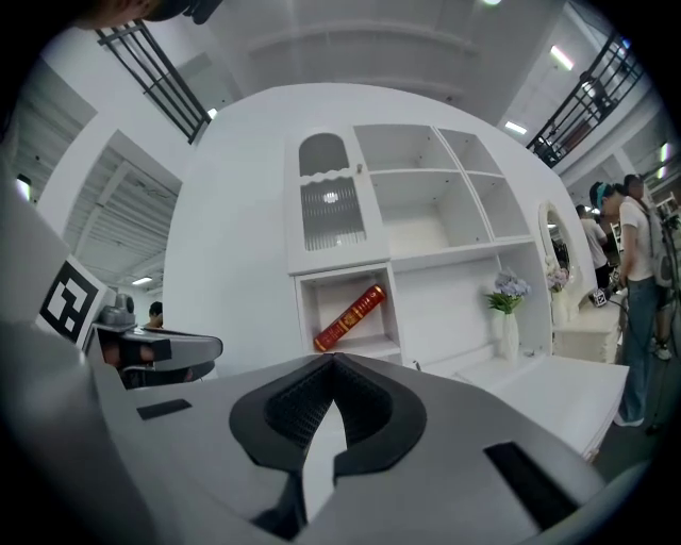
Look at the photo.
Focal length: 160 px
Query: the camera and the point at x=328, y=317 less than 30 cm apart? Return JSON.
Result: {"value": false}
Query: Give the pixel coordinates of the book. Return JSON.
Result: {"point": [350, 317]}
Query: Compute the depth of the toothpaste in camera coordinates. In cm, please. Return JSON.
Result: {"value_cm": null}
